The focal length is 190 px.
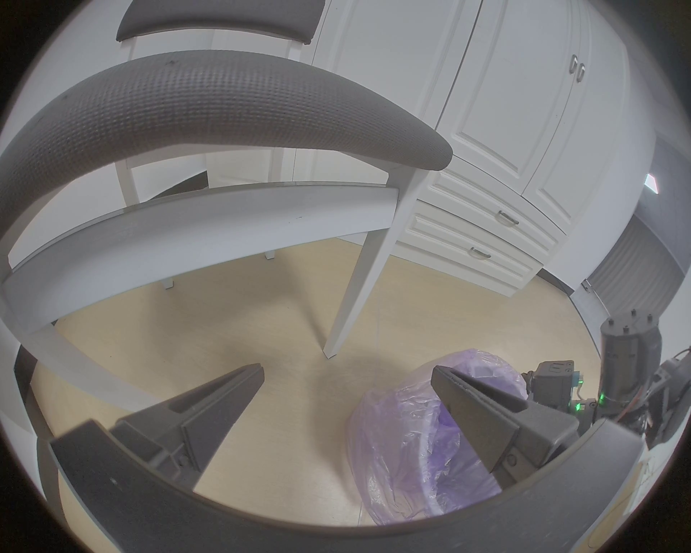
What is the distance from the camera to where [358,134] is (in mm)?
68

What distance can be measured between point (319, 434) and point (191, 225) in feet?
1.317

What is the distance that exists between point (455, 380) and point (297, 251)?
0.645 meters

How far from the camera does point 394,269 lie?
72.3 cm

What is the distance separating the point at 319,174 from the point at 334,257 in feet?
0.981

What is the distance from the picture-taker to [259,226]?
9.6 cm

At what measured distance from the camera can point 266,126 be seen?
0.047 meters

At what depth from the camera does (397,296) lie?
0.622 meters

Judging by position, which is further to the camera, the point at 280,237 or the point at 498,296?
the point at 498,296

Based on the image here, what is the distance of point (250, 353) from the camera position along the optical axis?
376mm

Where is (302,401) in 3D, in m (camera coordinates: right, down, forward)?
(-0.087, 0.255, 0.335)

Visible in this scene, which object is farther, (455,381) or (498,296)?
(498,296)

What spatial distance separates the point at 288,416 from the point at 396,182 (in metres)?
0.422

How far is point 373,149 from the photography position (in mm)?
79

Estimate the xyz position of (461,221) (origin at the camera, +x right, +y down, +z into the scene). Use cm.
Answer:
(43.4, -20.7, 61.0)

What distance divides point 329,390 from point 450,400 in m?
0.359

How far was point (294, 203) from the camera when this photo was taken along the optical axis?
0.102 m

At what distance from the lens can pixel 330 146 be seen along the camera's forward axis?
0.067 meters

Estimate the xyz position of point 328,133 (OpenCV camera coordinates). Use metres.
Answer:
(-0.007, -0.056, 0.061)

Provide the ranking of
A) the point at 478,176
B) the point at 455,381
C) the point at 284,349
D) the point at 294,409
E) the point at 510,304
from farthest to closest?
the point at 510,304 → the point at 478,176 → the point at 284,349 → the point at 294,409 → the point at 455,381

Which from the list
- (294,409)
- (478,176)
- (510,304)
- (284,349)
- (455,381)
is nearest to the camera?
(455,381)

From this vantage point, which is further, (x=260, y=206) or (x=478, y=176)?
(x=478, y=176)

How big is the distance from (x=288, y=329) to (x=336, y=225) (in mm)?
375
